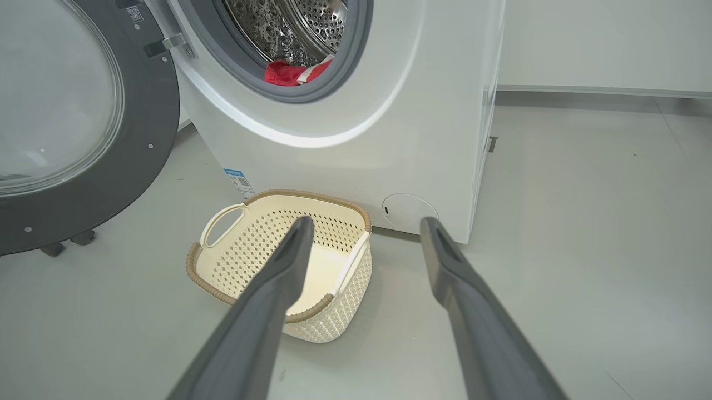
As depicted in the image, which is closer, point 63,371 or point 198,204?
point 63,371

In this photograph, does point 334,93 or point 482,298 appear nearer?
point 482,298

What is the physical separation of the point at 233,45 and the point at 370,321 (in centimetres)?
48.3

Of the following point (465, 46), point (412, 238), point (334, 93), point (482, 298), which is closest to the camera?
point (482, 298)

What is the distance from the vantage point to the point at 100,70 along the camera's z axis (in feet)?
1.120

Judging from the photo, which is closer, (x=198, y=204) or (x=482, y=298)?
(x=482, y=298)

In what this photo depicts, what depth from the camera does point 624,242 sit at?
1.458 ft

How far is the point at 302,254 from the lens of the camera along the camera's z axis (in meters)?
0.086

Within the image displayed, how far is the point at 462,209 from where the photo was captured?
0.418 metres

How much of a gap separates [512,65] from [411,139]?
0.587m

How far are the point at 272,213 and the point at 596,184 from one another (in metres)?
0.651

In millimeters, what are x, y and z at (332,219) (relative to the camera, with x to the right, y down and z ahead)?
(-40, 37, 483)

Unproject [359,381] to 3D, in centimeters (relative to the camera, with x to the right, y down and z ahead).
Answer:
(0.6, 24.7, 36.5)

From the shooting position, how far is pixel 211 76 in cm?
45.9

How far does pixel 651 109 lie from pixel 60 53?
120.4cm

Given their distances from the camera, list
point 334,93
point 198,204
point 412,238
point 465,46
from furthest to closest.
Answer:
point 198,204 > point 412,238 > point 334,93 > point 465,46

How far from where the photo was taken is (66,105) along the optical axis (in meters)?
0.324

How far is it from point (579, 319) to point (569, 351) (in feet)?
0.173

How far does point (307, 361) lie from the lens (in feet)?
1.295

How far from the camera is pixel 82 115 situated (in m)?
0.339

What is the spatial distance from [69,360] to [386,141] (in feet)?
2.229

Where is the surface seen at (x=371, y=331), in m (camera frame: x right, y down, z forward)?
(0.025, 0.200, 0.409)

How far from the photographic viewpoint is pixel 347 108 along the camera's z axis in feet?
1.277
